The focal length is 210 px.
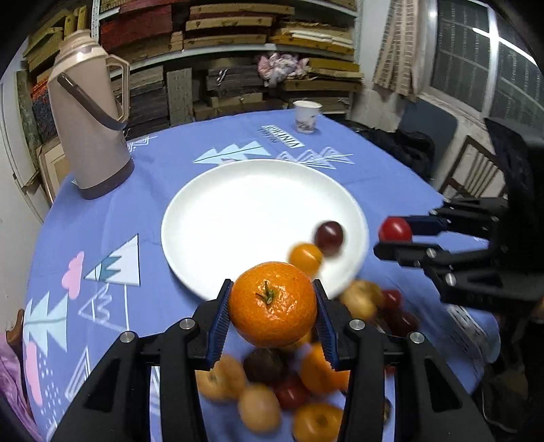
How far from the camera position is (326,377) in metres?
0.124

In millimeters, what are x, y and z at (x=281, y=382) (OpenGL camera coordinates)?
(7, -124, -139)

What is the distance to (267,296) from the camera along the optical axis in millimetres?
87

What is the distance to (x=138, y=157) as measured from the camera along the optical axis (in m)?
0.431

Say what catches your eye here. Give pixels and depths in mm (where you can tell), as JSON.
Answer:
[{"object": "beige thermos jug", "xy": [88, 112]}, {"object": "round table", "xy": [102, 238], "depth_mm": 256}, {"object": "orange mandarin", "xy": [272, 303], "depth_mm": 86}, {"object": "white plate", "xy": [238, 204], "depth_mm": 303}, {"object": "paper cup", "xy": [306, 116], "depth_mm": 492}, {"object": "chair", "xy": [476, 163]}]

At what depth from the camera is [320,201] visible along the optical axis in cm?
31.1

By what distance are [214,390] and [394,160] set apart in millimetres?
579

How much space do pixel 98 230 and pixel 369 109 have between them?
1906 millimetres

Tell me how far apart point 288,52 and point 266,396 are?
5.550 feet

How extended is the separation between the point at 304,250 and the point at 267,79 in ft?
4.465

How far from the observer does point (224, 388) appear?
0.124 m

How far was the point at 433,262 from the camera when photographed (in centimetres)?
10.5

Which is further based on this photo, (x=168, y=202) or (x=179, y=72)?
(x=179, y=72)

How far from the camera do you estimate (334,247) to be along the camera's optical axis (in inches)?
8.96

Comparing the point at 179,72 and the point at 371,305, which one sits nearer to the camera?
the point at 371,305

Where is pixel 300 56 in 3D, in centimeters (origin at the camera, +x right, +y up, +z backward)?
(20.1, 127.0, -111.8)

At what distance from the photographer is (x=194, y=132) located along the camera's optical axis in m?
0.520

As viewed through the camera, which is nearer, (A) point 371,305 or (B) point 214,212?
(A) point 371,305
